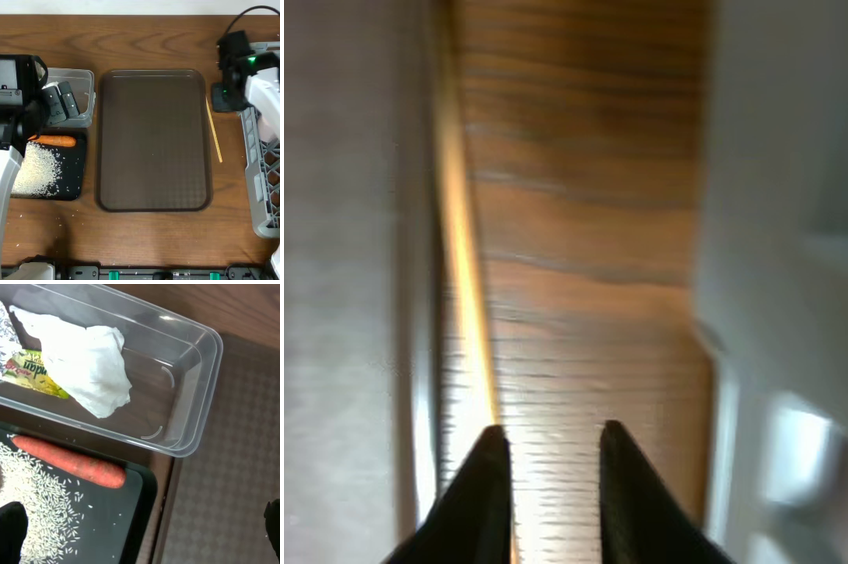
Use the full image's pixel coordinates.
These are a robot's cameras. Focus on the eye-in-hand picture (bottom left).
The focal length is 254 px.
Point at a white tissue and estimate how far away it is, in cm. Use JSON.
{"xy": [87, 362], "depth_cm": 29.0}
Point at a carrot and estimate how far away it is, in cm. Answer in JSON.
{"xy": [71, 462], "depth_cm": 28.3}
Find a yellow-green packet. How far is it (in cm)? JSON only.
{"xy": [37, 368], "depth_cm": 29.8}
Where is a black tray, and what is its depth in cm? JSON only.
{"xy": [129, 517], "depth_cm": 30.9}
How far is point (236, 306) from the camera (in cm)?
37.3
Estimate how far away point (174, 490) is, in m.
0.321
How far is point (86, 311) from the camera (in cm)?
28.1
